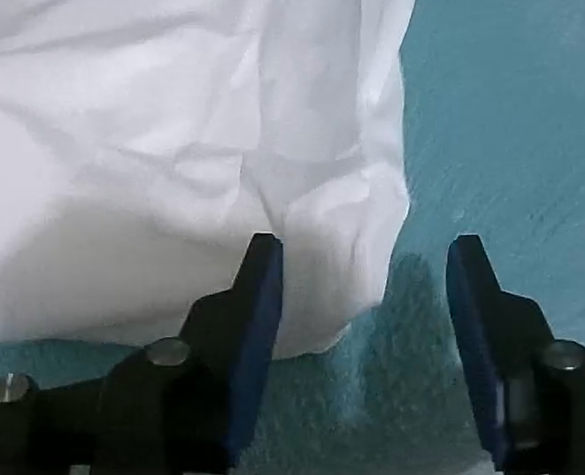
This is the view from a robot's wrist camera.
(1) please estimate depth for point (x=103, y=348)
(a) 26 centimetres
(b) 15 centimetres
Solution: (b)
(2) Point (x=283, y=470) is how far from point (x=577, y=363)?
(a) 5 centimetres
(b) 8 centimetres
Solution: (b)
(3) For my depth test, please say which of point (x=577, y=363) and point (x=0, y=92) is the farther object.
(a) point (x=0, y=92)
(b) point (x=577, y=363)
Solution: (a)
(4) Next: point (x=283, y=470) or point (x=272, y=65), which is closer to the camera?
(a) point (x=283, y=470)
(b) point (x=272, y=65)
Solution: (a)
